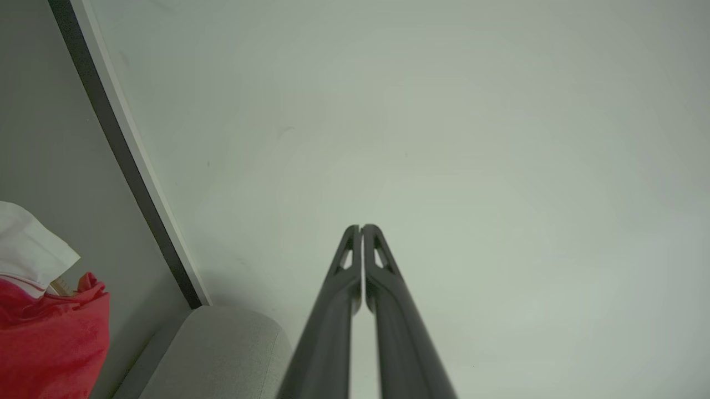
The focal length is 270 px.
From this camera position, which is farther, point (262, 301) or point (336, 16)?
point (262, 301)

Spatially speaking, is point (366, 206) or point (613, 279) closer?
point (366, 206)

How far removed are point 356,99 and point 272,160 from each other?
0.704 ft

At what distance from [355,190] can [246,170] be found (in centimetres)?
24.0

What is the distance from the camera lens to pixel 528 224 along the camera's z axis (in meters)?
0.642

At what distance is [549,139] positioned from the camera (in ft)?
1.749

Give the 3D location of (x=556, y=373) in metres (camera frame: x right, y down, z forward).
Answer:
(0.772, 0.623, 0.999)

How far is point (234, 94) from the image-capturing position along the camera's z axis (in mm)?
496

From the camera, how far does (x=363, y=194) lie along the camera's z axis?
609 mm

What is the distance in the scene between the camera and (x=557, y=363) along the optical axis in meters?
0.964

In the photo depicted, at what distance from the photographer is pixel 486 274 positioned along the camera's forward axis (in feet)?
2.423

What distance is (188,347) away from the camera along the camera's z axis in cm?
57.9

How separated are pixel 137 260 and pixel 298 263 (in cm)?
37.9

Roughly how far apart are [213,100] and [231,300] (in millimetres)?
580

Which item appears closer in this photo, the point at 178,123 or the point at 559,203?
the point at 178,123

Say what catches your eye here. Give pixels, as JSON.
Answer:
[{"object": "clothing", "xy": [49, 337]}]

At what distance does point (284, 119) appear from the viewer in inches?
20.50

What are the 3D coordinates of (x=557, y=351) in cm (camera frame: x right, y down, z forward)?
(71.0, 49.1, 92.0)
